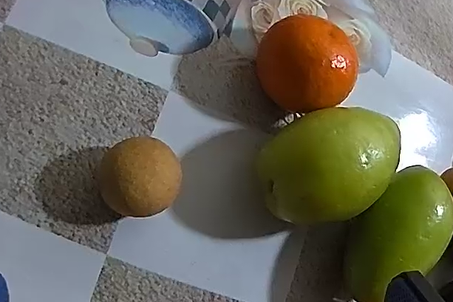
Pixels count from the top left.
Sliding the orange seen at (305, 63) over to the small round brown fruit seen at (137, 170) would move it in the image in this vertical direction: down.
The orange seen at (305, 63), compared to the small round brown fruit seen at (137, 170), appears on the right side in the image.
